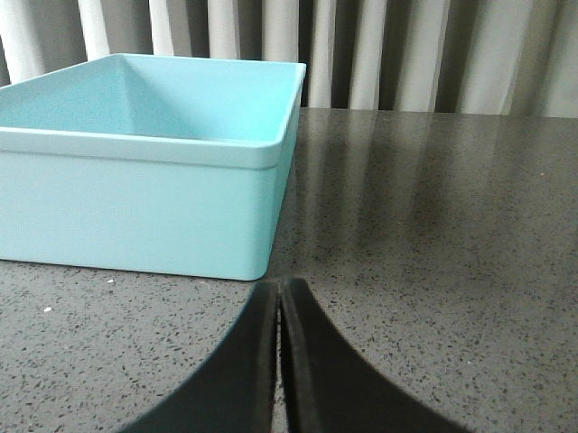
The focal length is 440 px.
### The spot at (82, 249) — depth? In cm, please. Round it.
The depth is 30 centimetres.

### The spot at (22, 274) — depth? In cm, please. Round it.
The depth is 30 centimetres.

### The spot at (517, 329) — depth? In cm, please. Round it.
The depth is 28 centimetres.

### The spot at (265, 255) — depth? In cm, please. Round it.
The depth is 30 centimetres.

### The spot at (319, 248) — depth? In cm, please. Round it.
The depth is 35 centimetres.

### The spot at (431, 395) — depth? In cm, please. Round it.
The depth is 23 centimetres.

